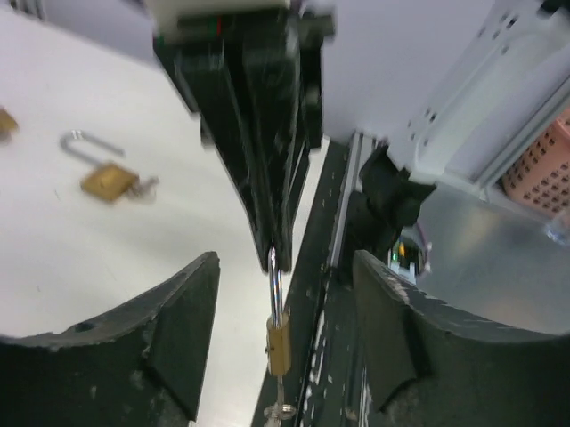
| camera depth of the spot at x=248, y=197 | 0.179 m |
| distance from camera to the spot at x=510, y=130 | 0.679 m |
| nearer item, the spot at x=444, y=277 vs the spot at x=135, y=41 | the spot at x=444, y=277 |
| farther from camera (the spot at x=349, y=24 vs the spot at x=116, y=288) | the spot at x=349, y=24 |
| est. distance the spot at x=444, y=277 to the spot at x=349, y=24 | 0.465 m |
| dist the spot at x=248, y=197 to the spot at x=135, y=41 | 0.721 m |
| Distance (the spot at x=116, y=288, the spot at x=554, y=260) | 0.735 m |
